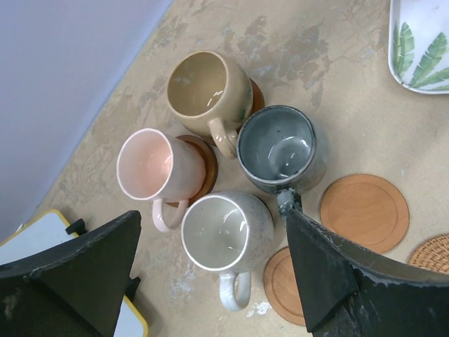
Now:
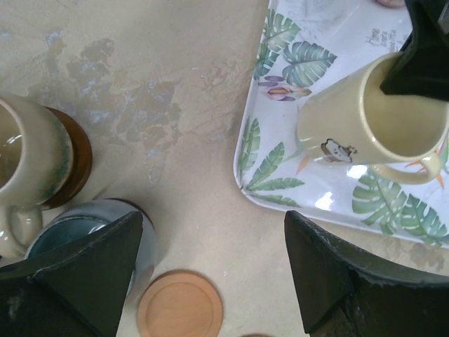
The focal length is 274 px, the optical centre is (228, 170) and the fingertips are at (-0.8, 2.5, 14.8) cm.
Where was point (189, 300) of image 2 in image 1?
[368, 198]
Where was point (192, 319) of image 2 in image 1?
[375, 217]
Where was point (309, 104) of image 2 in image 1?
out of view
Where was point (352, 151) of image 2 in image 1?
out of view
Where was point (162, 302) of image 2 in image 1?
[341, 202]
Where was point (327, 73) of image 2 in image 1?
out of view
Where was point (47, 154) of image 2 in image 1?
[240, 80]
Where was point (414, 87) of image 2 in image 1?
out of view
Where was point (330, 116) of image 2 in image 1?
out of view
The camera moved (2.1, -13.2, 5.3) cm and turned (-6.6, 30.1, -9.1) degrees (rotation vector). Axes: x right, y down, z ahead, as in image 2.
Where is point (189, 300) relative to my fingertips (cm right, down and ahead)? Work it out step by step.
Match in image 1: (368, 198)
Lens distortion: small
With the camera's turn undone = (368, 198) rotated by (6.6, -30.1, 9.1) degrees = (211, 173)
Parallax in y = 173 - 300 = -127 px
Pixels from centre = 173 - 170 = 3 px
Depth = (focal length * move down - pixels from centre * move ahead) / parallax = (274 * (-13.2) - 3 * 5.3) / (-127) = (-3616.8 - 15.9) / (-127) = -3632.7 / (-127) = 28.6 cm
Right of the camera = (x - centre x) * depth / focal length = (189 - 228) * 28.6 / 274 = -4.1 cm
Down from the camera = (y - centre y) * depth / focal length = (300 - 170) * 28.6 / 274 = 13.6 cm
Offset = (right, down, depth) - fingertips = (-4.1, 13.6, 28.6) - (-0.8, 2.5, 14.8) = (-3.3, 11.1, 13.8) cm
Between the fingers? no
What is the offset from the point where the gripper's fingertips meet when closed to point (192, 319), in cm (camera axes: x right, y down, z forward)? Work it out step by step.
Match in image 1: (375, 217)
Lens distortion: small
With the camera's turn undone = (375, 217) rotated by (6.6, -30.1, 9.1) degrees = (213, 190)
Parallax in y = 190 - 319 = -129 px
Pixels from centre = 190 - 170 = 20 px
Depth = (focal length * move down - pixels from centre * move ahead) / parallax = (274 * (-13.2) - 20 * 5.3) / (-129) = (-3616.8 - 106) / (-129) = -3722.8 / (-129) = 28.9 cm
Right of the camera ~ -3.8 cm
Down from the camera ~ 15.9 cm
Offset = (right, down, depth) - fingertips = (-3.8, 15.9, 28.9) - (-0.8, 2.5, 14.8) = (-3.0, 13.4, 14.1) cm
Between the fingers? no
